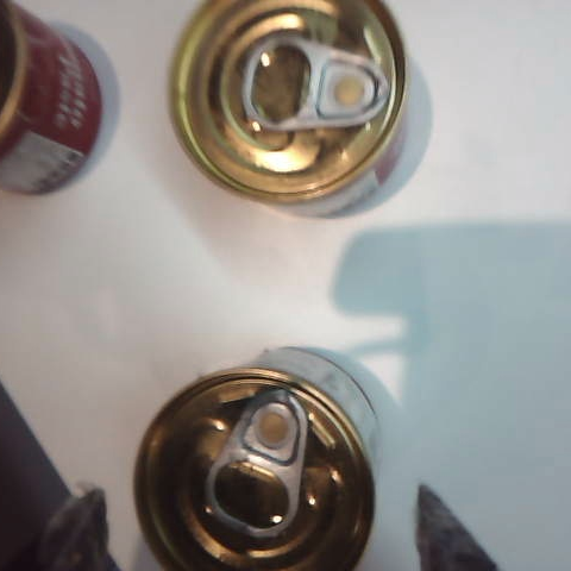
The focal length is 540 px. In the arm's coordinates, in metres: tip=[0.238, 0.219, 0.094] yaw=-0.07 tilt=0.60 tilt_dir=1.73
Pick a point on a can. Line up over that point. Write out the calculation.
Can: pixel (256, 472)
Going straight down, the gripper lands at: (291, 456)
Offset right in the picture ≈ -0.009 m
Offset up in the picture ≈ -0.005 m
Picture right, in the arm's axes = (cos(yaw), sin(yaw)) = (cos(-0.07), sin(-0.07)) = (0.998, -0.070)
Picture up, in the arm's axes = (-sin(yaw), cos(yaw)) = (0.070, 0.998)
Move = offset right · picture right + offset up · picture up = -0.009 · (0.998, -0.070) + (-0.005) · (0.070, 0.998) = (-0.009, -0.004) m
Target = tip + move = (0.238, 0.219) + (-0.009, -0.004) = (0.229, 0.215) m
Distance to move = √((-0.009)² + (-0.004)²) = 0.010 m
Already lined up (within 0.02 m)? 0.010 < 0.02, so yes
